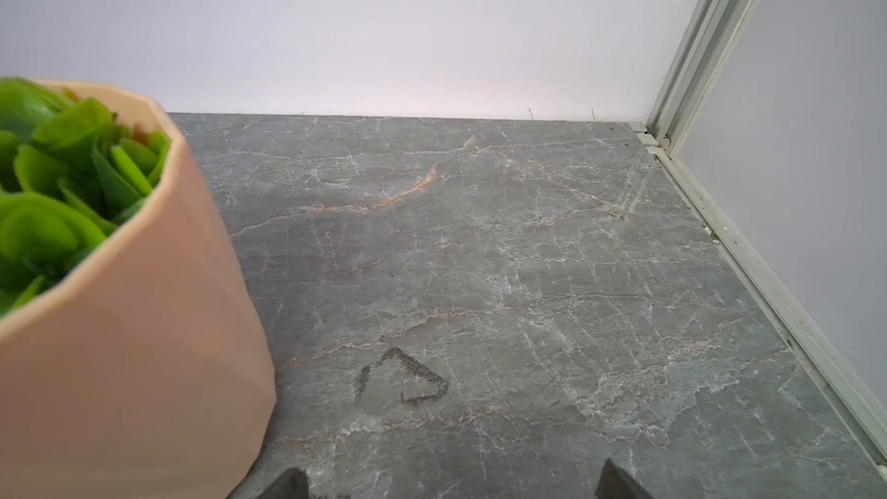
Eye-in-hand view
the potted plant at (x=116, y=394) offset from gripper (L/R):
8.0 cm left
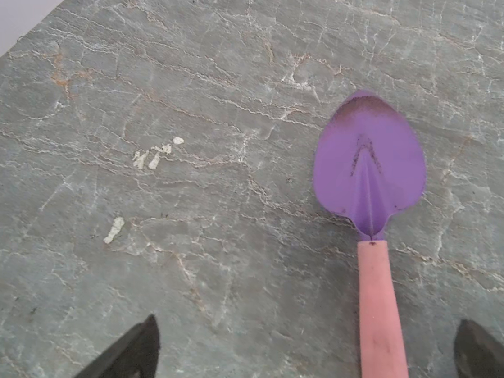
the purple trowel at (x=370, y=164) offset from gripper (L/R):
4.6 cm right
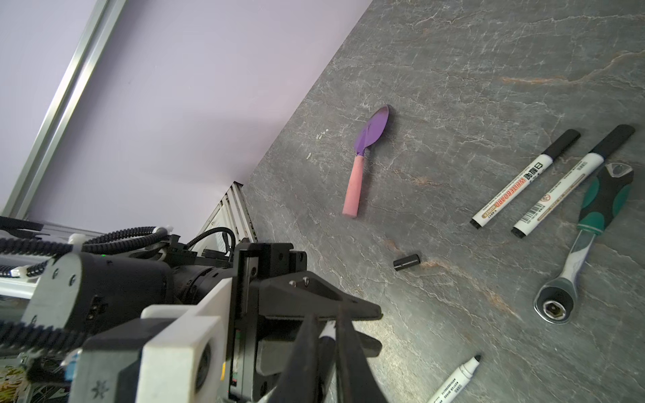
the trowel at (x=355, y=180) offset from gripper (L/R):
5.2 cm right
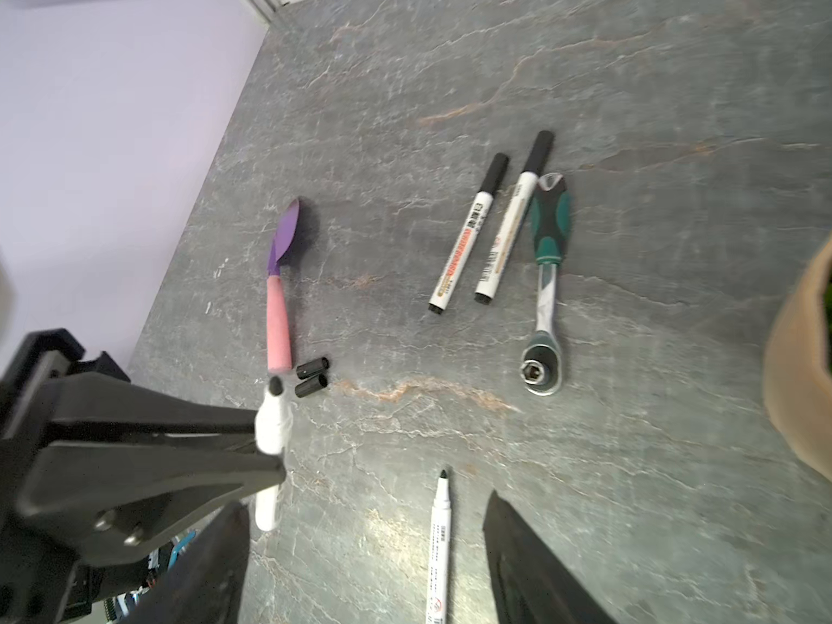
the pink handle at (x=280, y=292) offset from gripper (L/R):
9.6 cm left
